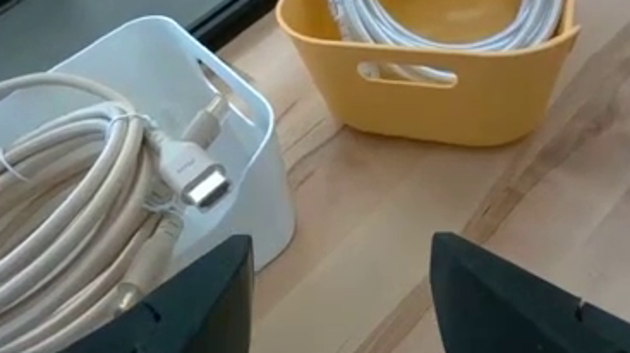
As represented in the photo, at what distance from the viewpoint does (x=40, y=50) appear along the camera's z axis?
6.756 feet

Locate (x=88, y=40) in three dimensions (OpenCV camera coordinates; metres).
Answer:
(-0.855, -0.514, 2.037)

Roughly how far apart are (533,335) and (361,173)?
24.2 cm

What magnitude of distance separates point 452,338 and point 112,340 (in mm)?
57

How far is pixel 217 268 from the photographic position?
8.8 centimetres

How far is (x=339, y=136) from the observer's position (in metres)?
0.332

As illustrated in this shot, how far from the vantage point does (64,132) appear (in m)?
0.271

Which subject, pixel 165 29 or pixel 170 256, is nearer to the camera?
pixel 170 256

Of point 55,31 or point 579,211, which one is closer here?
point 579,211

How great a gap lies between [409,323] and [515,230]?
0.069 m

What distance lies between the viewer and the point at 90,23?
2.111 m

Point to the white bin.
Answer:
(237,170)

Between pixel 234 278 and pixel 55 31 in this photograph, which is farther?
pixel 55 31

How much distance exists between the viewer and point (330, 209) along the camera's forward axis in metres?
0.301

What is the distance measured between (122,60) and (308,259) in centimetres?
15.0

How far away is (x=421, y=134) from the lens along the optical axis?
12.05 inches

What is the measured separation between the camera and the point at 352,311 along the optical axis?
0.864 ft

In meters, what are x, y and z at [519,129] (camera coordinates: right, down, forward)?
(0.104, -0.024, 0.288)
